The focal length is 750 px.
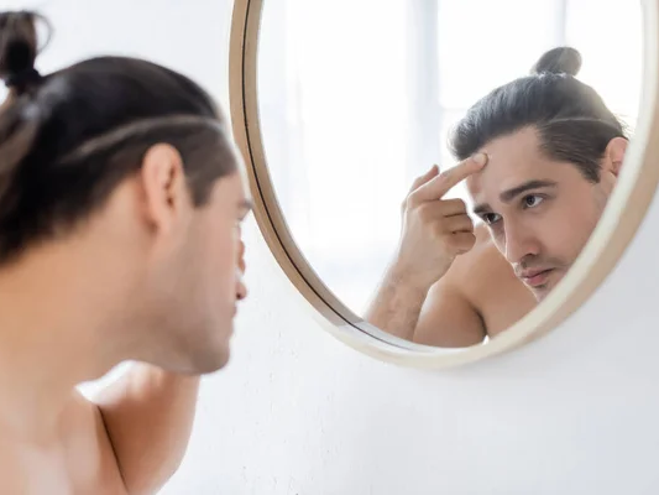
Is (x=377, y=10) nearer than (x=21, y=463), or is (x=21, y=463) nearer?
(x=21, y=463)

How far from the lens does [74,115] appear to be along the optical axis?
548mm

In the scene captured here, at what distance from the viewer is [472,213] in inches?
24.6

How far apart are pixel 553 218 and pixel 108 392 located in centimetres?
51

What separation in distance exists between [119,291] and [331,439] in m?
0.33

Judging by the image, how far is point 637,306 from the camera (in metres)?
0.54

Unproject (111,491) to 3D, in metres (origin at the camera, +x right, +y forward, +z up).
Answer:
(-0.22, 0.74, -0.24)

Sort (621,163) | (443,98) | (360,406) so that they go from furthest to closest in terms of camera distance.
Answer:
1. (360,406)
2. (443,98)
3. (621,163)

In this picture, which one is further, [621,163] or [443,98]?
[443,98]

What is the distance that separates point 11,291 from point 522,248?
39cm

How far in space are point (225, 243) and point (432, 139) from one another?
0.20 meters

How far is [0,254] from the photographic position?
56 cm

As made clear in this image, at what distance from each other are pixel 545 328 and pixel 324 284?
0.84ft

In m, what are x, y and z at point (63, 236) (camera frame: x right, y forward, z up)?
(-0.20, 0.55, 0.01)

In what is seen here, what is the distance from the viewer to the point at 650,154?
0.51 meters

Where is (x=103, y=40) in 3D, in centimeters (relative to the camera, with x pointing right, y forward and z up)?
(-34, 113, 31)

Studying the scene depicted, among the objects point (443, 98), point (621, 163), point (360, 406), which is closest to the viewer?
point (621, 163)

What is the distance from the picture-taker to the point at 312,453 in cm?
83

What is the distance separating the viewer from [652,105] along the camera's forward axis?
1.64ft

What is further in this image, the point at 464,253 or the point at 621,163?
the point at 464,253

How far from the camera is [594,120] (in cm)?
54

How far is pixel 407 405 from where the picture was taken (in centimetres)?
72

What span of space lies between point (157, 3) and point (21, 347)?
612mm
